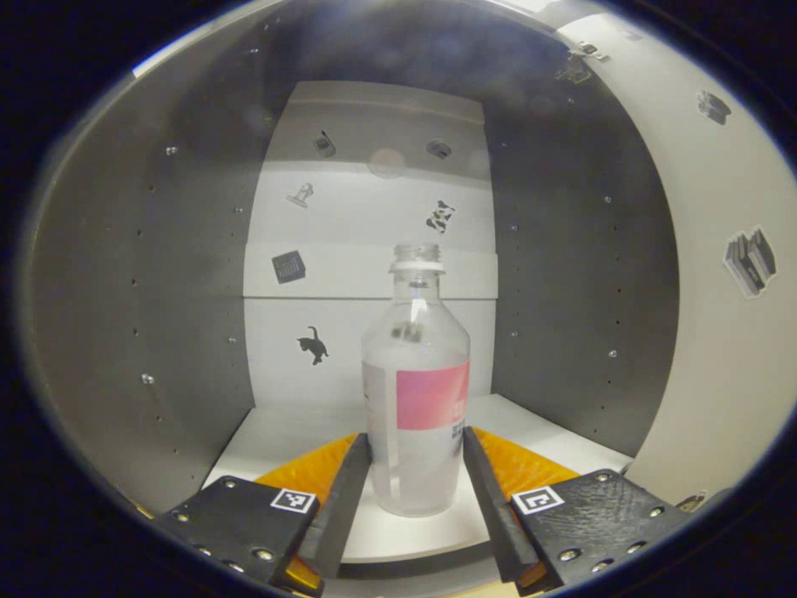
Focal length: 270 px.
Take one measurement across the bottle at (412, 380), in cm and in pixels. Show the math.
True size ≈ 5.0 cm
Edge pixels: (362, 380), (468, 380)
Size in pixels = 468 - 362 = 106 px
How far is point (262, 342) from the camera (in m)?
0.317
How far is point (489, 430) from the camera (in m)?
0.279
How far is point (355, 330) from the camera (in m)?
0.354
